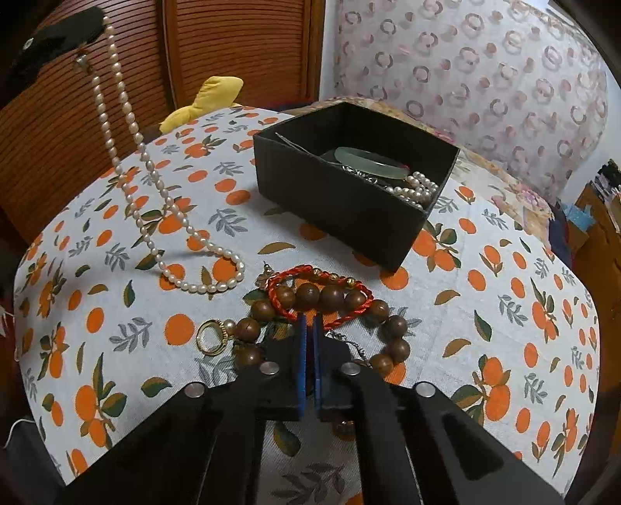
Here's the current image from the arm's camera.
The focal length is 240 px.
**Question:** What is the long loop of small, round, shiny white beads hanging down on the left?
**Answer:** It is a pearl-like bead necklace.

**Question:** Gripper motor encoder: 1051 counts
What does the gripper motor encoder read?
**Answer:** 1051 counts.

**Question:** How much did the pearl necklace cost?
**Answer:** Can't tell from the photo.

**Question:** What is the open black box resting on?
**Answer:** The cloth-covered table.

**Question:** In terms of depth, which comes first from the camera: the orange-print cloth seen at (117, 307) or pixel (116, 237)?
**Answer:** the orange-print cloth seen at (117, 307)

